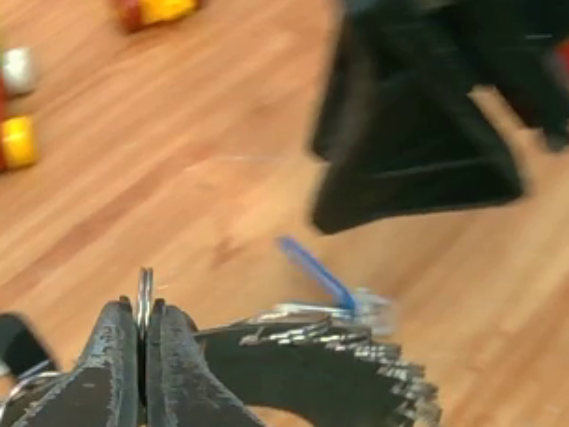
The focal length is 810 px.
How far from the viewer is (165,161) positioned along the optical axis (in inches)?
17.87

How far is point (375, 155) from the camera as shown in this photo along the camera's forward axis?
10.85 inches

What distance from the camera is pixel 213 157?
45.7cm

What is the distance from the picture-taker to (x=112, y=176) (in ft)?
1.460

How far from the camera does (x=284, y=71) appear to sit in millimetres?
508

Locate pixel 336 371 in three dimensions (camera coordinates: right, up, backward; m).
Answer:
(0.010, -0.034, -0.176)

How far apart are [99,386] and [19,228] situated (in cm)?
34.0

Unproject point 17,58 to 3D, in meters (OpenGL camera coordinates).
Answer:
(-0.162, 0.094, -0.473)

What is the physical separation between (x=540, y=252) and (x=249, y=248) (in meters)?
0.143

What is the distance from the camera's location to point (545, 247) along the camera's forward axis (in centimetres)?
42.6

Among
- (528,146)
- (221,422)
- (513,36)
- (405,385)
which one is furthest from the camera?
(528,146)

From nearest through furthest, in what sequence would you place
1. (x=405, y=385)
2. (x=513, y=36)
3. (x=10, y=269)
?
(x=405, y=385), (x=513, y=36), (x=10, y=269)

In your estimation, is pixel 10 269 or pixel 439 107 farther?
pixel 10 269

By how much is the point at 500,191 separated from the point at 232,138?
8.41 inches

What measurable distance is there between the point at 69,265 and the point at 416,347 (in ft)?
0.570

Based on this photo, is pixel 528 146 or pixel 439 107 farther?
pixel 528 146

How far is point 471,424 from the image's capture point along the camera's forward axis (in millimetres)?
360

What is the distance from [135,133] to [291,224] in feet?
0.371

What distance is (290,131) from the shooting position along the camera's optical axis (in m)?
0.473

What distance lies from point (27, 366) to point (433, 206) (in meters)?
0.196

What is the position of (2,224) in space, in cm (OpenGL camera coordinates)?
(-15.2, -0.6, -41.8)

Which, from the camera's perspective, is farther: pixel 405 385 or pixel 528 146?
pixel 528 146

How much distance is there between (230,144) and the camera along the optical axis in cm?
46.5
